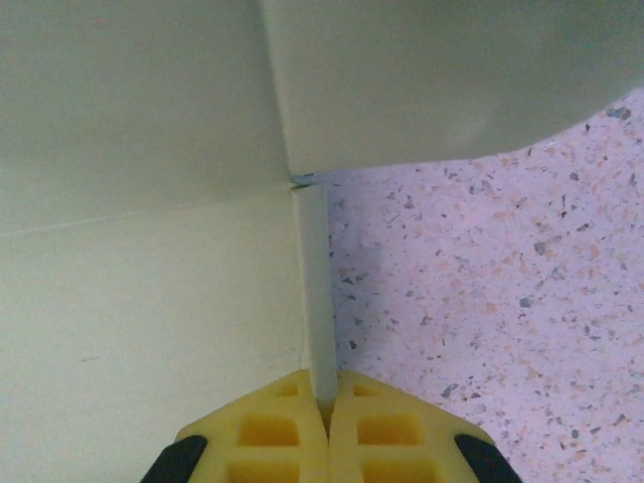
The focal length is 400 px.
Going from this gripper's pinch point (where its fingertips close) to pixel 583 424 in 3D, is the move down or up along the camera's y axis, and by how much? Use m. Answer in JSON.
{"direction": "down", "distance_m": 0.025}

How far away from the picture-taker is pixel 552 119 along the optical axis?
0.112m

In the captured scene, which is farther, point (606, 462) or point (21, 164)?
point (606, 462)

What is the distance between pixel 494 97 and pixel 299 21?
0.185 feet

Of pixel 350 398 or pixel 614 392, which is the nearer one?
pixel 350 398

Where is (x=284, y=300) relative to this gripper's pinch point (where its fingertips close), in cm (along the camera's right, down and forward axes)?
(-1.3, -1.9, 2.1)

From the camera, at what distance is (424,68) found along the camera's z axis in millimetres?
104

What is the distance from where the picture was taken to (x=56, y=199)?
0.105 m

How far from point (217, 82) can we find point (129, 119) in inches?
1.00

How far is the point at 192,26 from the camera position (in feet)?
0.324

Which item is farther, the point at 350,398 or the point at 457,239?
the point at 457,239

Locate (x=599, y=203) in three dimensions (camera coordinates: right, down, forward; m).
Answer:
(0.083, -0.013, 0.117)

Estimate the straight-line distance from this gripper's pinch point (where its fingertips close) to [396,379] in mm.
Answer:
37

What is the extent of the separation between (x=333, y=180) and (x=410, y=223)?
0.025 meters

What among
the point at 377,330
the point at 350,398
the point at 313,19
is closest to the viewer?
the point at 350,398

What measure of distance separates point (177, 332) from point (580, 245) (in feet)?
0.404

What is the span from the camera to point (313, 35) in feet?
0.325

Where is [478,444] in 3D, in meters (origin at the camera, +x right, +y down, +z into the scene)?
(0.024, 0.031, 0.060)

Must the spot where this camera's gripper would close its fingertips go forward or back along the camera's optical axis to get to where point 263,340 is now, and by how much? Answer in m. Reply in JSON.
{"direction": "forward", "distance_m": 0.022}

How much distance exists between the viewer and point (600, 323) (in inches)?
4.89

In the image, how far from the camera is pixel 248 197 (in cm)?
10.8

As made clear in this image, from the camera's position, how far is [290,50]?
0.100 m

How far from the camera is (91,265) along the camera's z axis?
10.9 centimetres

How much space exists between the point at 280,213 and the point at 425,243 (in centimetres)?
4.3

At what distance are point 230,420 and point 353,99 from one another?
0.269 feet

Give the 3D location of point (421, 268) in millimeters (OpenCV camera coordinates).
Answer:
(29, 7, 116)

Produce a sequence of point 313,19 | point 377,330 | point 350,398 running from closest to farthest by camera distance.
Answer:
point 350,398 → point 313,19 → point 377,330
